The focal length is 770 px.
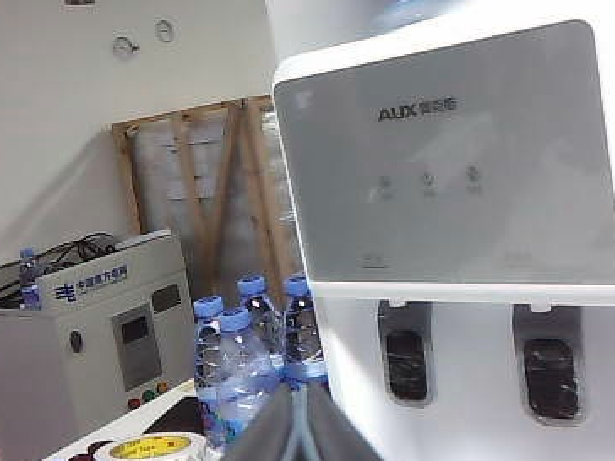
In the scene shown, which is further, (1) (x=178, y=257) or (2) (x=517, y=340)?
(1) (x=178, y=257)

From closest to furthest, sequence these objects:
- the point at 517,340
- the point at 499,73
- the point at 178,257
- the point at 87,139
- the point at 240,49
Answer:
the point at 499,73 → the point at 517,340 → the point at 178,257 → the point at 87,139 → the point at 240,49

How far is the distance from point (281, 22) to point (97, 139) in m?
1.739

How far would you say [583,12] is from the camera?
1.349 ft

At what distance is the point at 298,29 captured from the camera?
0.788 metres

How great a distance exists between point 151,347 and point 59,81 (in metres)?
0.896

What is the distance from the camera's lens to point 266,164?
2049mm

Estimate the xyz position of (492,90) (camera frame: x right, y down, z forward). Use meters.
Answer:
(0.107, -0.082, 0.448)

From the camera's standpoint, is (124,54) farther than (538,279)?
Yes

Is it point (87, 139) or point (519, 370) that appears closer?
point (519, 370)

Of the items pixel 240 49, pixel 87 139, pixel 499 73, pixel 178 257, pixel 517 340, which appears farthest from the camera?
pixel 240 49

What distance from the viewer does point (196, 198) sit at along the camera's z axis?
2242 mm

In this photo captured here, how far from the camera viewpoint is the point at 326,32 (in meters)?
0.770

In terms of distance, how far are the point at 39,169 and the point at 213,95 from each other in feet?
2.300

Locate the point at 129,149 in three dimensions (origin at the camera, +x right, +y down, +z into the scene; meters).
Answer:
(-0.559, -0.254, 2.384)

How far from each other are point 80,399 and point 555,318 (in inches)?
64.55

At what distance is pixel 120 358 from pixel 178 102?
1000 millimetres

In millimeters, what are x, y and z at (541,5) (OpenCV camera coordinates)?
(129, -124, 424)

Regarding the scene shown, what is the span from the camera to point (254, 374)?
781mm

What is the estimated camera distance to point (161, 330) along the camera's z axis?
2.065 metres

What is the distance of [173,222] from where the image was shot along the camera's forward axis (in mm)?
2331

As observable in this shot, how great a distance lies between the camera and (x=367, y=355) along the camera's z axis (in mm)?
592

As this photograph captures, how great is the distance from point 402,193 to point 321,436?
42.0 cm
